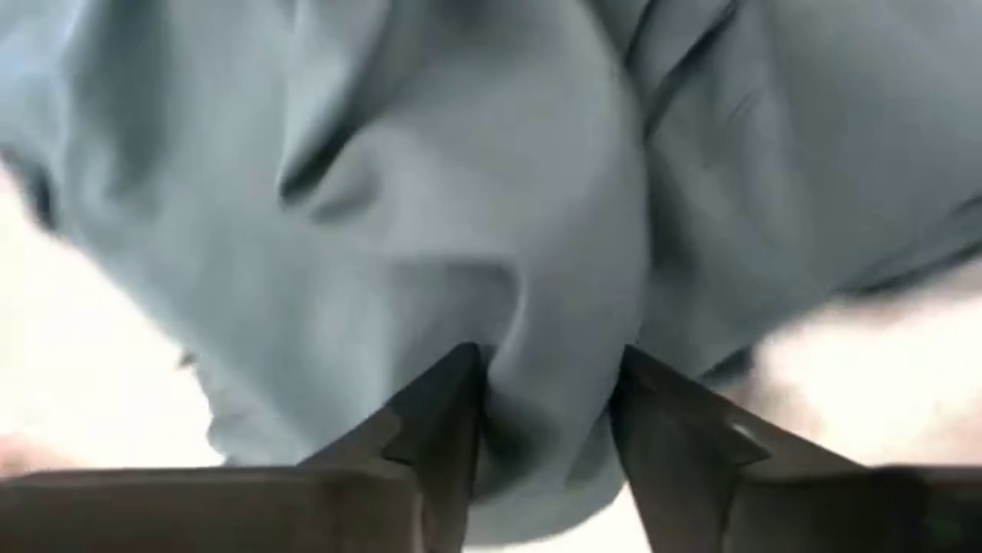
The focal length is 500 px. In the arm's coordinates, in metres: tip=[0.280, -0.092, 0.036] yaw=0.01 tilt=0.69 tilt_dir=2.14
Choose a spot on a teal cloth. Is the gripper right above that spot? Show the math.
Teal cloth: pixel (459, 231)
Spot straight below the gripper: (541, 368)
Gap right in the picture ~ -0.009 m
Gap up in the picture ~ 0.026 m
Picture right, in the arm's axes = (cos(yaw), sin(yaw)) = (cos(0.01), sin(0.01)) = (1.000, 0.010)
Picture up, in the arm's axes = (-sin(yaw), cos(yaw)) = (-0.010, 1.000)
Move = gap right * picture right + gap up * picture up = -0.009 * (1.000, 0.010) + 0.026 * (-0.010, 1.000) = (-0.009, 0.026) m
New position = tip + move = (0.280, -0.092) + (-0.009, 0.026) = (0.271, -0.066) m
Distance to move = sqrt((-0.009)**2 + 0.026**2) = 0.028 m
Lined up (within 0.02 m)? 0.028 >= 0.02, so no
